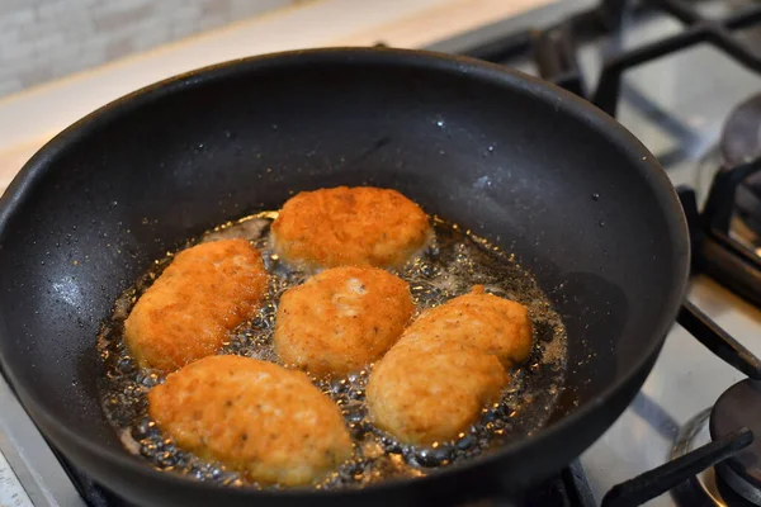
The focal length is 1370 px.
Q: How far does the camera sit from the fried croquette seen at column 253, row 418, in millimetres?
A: ~531mm
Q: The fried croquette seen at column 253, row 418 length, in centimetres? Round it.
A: ~8cm
